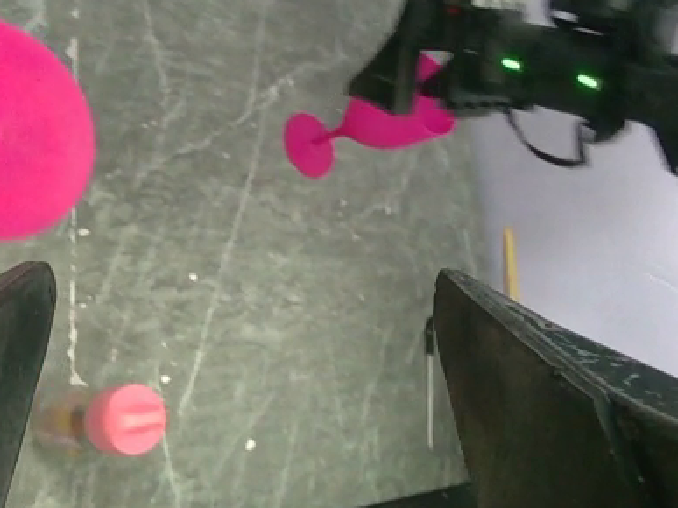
Question: Under 6 cm from the camera, the spot at (652,445)? Yes or no?
Answer: No

Question: distance camera the spot at (498,442)
In centimeters, please. No need to be exact.
Answer: 12 cm

Question: Give the depth of the spot at (379,421) relative to the camera. In centimeters, please. No need to be exact.
Answer: 76 cm

Question: How far off is the spot at (529,358) from the spot at (67,32), in centimeters? No need to be exact.
Answer: 57 cm

